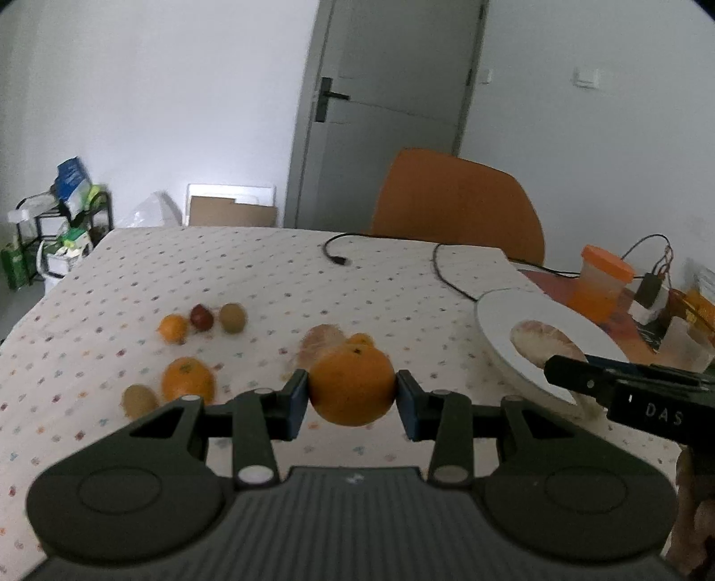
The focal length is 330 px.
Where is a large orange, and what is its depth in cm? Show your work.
Pixel: (351, 382)
Edges: (352, 344), (352, 426)
Size in the image = 426 - 344 = 82 px
True size ~ 3.7 cm
Depth = focal length * true size / size in the image = 330 * 3.7 / 82 = 14.9 cm
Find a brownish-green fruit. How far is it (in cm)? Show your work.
Pixel: (232, 315)
Edges: (232, 303), (232, 333)
Size in the image = 333 - 303 = 30 px
True size ~ 2.7 cm
Depth = focal length * true size / size in the image = 330 * 2.7 / 30 = 29.7 cm
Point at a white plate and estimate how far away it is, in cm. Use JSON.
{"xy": [500, 311], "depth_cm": 35.7}
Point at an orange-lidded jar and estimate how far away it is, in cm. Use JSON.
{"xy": [604, 277], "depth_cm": 41.8}
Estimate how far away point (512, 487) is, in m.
0.05
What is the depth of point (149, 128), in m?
1.31
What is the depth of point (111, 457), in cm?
5.3
